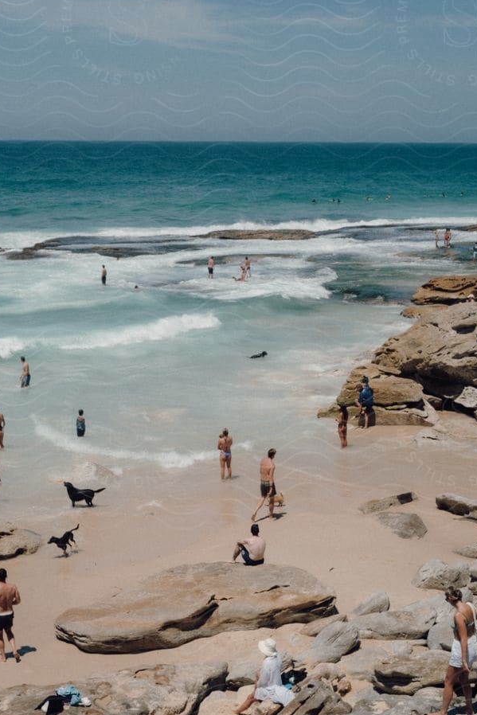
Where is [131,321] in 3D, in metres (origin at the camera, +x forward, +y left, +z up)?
(37.35, 4.57, 1.56)

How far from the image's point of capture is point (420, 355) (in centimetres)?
2547

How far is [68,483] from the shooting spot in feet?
62.8

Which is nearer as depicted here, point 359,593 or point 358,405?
point 359,593

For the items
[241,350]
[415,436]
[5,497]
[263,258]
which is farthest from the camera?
[263,258]

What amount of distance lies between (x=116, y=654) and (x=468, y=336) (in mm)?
15474

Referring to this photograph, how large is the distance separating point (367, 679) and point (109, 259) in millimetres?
45541

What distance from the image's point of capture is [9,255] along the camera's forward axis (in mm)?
54728

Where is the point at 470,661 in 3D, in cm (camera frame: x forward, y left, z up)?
(981, -253, -332)

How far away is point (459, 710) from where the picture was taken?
922 centimetres

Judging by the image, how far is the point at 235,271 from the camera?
5047cm

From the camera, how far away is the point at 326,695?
33.1 ft

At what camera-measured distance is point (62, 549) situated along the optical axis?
1670cm

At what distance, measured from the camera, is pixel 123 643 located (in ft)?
42.6

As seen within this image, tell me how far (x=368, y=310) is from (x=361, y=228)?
108 feet

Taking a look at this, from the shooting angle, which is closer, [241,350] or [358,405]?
[358,405]

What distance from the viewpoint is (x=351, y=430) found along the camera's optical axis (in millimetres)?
23694

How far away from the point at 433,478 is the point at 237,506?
4.78 meters

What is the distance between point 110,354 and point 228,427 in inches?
371

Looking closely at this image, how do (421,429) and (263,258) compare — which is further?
(263,258)

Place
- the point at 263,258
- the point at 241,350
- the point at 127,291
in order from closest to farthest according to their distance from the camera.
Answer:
1. the point at 241,350
2. the point at 127,291
3. the point at 263,258

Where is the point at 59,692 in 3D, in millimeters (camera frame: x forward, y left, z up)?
(10819, 2195, -4089)

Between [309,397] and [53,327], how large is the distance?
13958mm
